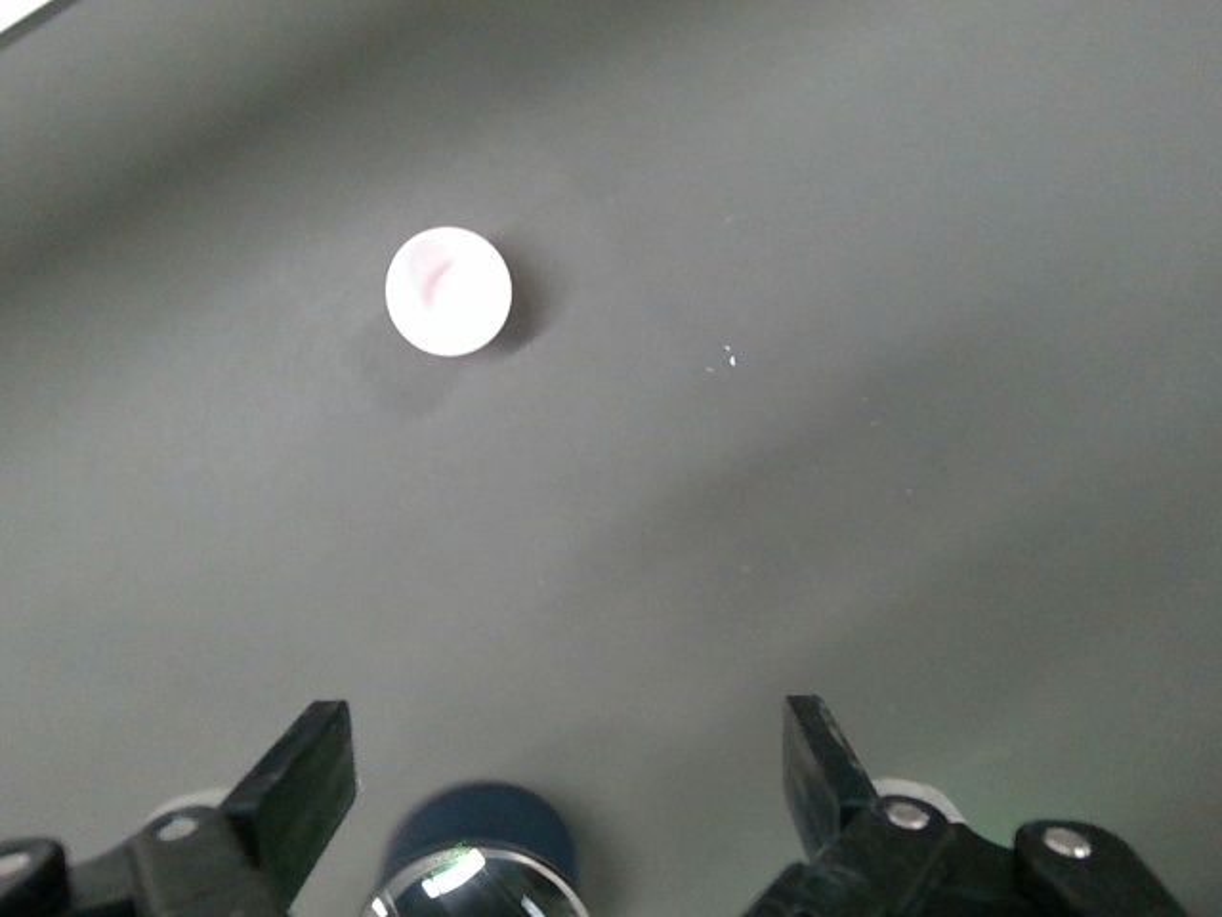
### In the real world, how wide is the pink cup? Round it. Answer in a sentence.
The pink cup has a width of 0.08 m.

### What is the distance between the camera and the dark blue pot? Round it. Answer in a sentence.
The camera's distance to the dark blue pot comes out to 0.54 m.

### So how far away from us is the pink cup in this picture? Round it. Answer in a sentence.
In camera coordinates, the pink cup has a depth of 0.54 m.

